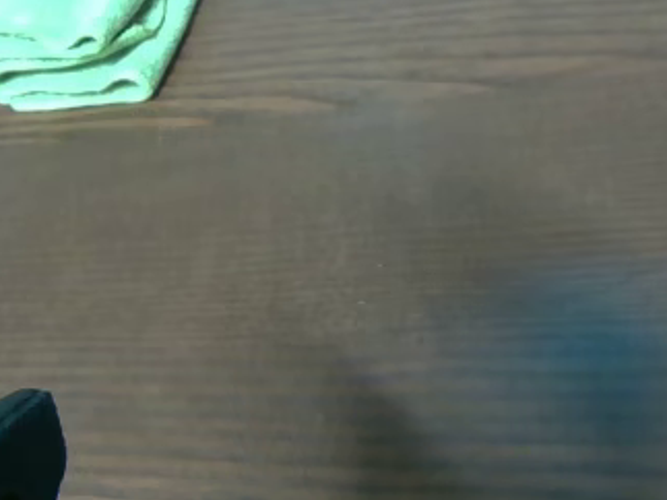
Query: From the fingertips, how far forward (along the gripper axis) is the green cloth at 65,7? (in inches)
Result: It's 11.4 in.
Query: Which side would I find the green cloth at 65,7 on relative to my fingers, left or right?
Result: Left!
